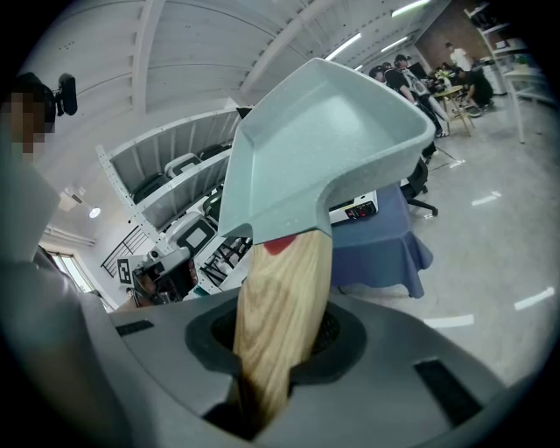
Please tell me the depth of the spot at pixel (349, 219) as seen from the camera.
638 millimetres
Check whether the spot at pixel (352, 258) lies at a greater depth than the spot at pixel (347, 307). Return a boolean.
true
what is distance of the spot at pixel (346, 307) to the camera
61 millimetres
Could you figure out which of the spot at pixel (206, 130) and the spot at pixel (258, 275) is farther away?
the spot at pixel (206, 130)
Find the real distance, not the image one, between the spot at pixel (352, 258) and the spot at pixel (258, 275).
580 millimetres
Guess how far the spot at pixel (254, 313) is from the lens.
58 millimetres
